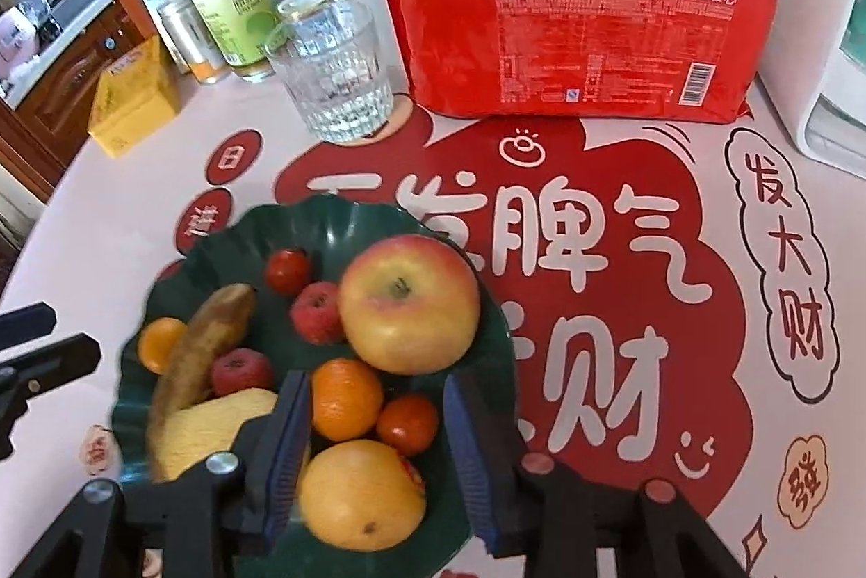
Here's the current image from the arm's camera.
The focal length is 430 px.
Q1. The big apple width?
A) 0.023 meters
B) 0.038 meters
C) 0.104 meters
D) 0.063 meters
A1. D) 0.063 meters

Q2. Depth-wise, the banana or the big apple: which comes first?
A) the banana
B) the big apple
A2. B) the big apple

